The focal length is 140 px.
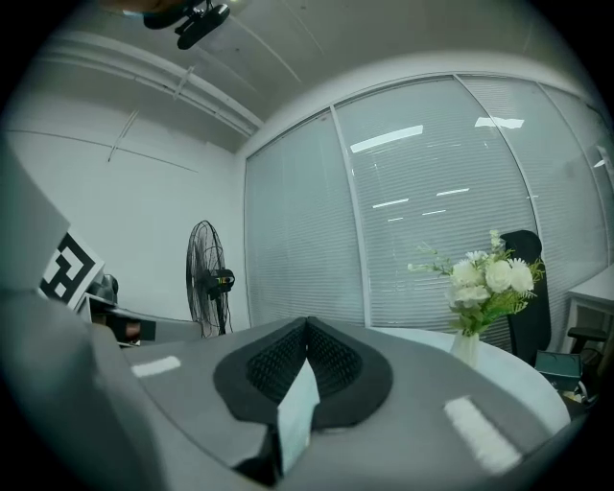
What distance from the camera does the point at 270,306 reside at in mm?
1150

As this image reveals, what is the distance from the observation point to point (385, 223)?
728mm

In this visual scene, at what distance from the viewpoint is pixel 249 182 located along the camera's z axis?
142.1cm

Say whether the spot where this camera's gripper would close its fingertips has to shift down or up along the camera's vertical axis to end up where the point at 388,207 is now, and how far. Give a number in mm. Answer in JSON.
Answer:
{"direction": "up", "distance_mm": 265}

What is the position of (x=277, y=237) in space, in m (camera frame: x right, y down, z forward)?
(-0.232, -0.071, 1.143)

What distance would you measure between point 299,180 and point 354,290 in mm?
868

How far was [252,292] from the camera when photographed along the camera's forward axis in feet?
4.192

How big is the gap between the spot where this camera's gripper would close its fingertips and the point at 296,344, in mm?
23

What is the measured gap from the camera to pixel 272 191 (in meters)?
1.213

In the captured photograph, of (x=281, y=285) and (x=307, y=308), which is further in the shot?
(x=281, y=285)

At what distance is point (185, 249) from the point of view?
3.627 ft

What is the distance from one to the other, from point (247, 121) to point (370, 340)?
2150 mm

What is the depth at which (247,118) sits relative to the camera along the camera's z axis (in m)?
1.265

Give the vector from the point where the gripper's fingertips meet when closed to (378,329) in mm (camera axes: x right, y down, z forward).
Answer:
(375, 375, 537)

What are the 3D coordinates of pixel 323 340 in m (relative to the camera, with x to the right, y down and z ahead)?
(0.011, 0.061, 0.084)

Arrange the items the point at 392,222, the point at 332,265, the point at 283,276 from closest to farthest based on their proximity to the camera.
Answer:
the point at 392,222, the point at 332,265, the point at 283,276

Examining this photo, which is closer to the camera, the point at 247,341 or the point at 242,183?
the point at 247,341

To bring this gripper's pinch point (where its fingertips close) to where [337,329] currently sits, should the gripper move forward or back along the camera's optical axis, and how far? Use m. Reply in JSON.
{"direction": "back", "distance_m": 0.021}

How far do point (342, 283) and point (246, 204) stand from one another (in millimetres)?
1217

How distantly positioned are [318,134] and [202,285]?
1400 millimetres

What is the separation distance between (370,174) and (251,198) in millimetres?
1108

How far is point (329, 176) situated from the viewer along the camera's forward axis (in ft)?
3.050

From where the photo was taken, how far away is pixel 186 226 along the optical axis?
113.4 centimetres

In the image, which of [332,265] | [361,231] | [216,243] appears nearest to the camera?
[216,243]

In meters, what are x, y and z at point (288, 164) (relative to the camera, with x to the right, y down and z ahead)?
(-0.158, -0.700, 1.142)

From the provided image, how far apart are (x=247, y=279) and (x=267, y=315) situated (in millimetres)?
398

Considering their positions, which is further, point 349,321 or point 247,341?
point 349,321
